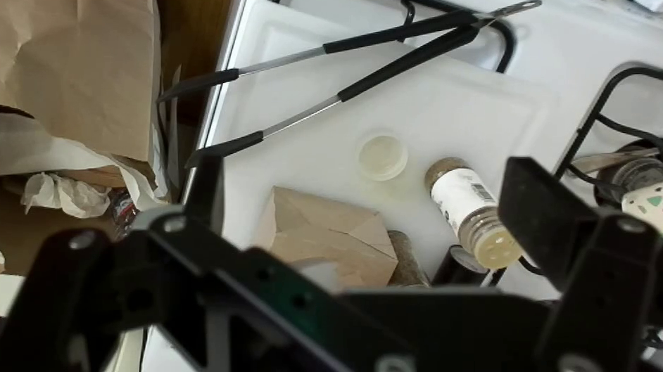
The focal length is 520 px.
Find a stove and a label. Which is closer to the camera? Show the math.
Stove: pixel (569, 23), depth: about 46.9 cm
Label: pixel (463, 195), depth: about 42.3 cm
Compare the depths: 42.3 < 46.9
Closer: label
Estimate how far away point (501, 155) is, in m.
0.48
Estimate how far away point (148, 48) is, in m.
0.66
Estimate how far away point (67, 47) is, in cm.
60.1
